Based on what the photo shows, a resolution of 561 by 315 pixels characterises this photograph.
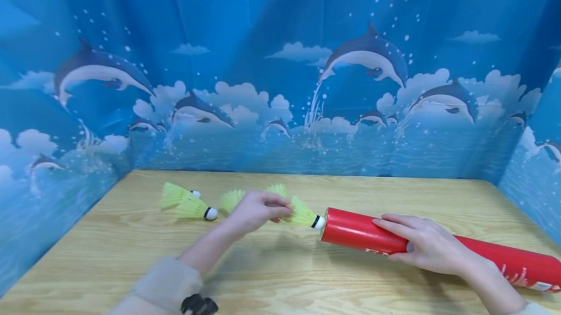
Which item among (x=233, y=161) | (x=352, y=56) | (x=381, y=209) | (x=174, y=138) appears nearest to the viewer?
(x=352, y=56)

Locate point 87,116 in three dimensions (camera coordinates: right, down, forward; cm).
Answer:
(-38.9, -9.0, 56.0)

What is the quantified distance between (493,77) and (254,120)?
21.18 inches

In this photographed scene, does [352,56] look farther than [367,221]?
Yes

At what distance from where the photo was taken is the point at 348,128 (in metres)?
0.621

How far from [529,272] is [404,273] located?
0.188 metres

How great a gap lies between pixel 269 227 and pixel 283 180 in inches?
7.19

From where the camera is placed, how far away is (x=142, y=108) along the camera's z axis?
65.5 cm

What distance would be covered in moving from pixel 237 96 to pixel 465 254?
1.722ft

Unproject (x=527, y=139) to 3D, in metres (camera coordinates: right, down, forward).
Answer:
(0.554, -0.044, 0.551)

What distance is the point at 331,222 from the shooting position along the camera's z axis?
430 mm

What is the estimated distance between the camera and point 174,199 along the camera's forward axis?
57.2 centimetres

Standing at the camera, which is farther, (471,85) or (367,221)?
(471,85)

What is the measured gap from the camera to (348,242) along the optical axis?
426 mm

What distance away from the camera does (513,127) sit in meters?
0.612

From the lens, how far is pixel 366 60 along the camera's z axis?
525 millimetres

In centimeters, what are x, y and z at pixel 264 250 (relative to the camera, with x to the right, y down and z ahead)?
(-3.1, 19.6, 49.5)

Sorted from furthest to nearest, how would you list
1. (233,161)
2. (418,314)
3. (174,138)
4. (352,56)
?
(233,161) > (174,138) > (352,56) > (418,314)

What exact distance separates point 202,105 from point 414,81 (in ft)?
1.564

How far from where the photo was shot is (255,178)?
70.8cm

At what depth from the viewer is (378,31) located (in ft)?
1.608

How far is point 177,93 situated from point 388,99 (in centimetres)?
47.4

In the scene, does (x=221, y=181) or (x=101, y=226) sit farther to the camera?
(x=221, y=181)
